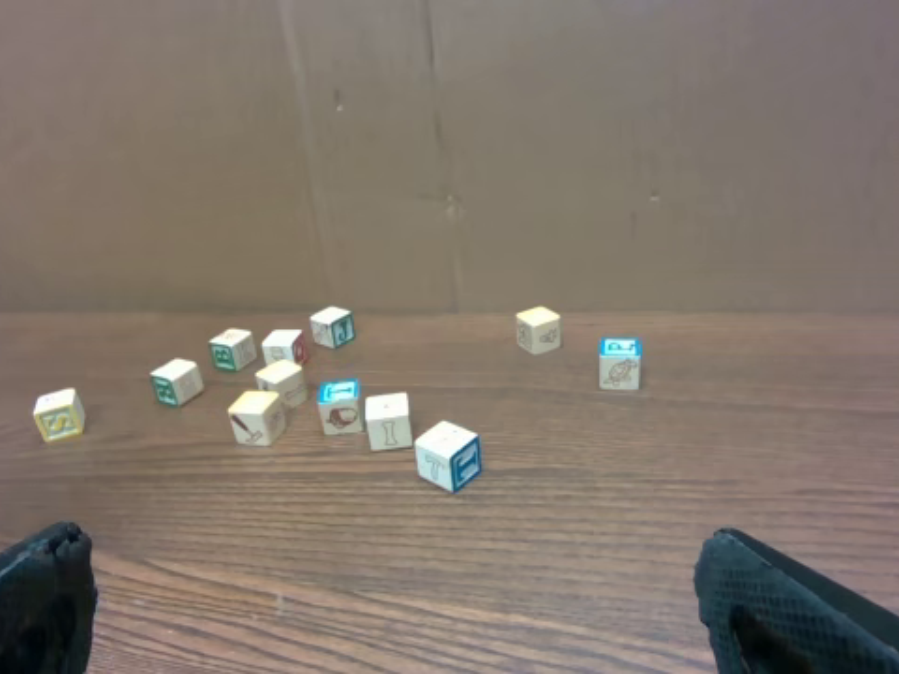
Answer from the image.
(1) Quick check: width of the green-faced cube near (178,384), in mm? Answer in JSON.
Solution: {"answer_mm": 42}
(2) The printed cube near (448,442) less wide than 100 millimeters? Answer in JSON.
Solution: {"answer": true}
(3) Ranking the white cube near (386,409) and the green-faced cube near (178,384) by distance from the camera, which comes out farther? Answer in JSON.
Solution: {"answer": "green-faced cube"}
